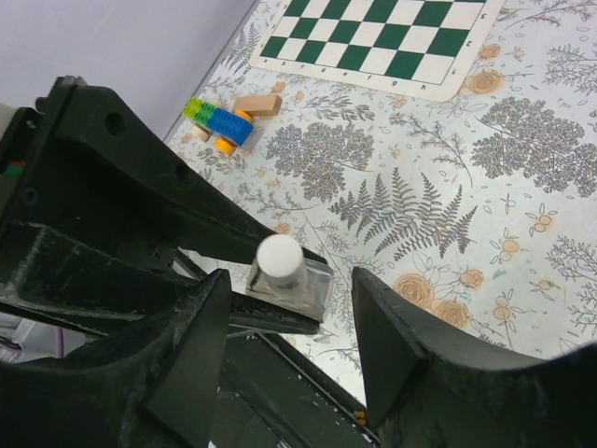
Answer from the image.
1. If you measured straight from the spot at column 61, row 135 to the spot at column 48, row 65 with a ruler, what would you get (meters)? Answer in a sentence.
The spot at column 48, row 65 lies at a distance from the spot at column 61, row 135 of about 0.581 meters.
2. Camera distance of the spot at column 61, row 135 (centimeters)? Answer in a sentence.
In this image, the depth of the spot at column 61, row 135 is roughly 11.9 centimeters.
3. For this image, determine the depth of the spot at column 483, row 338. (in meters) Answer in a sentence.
The spot at column 483, row 338 appears at a camera distance of 0.350 meters.
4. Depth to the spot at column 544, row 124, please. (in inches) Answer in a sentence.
The spot at column 544, row 124 appears at a camera distance of 15.2 inches.
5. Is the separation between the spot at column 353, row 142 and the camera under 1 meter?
yep
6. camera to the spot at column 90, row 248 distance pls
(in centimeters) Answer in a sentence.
The spot at column 90, row 248 lies at roughly 12.0 centimeters from the camera.
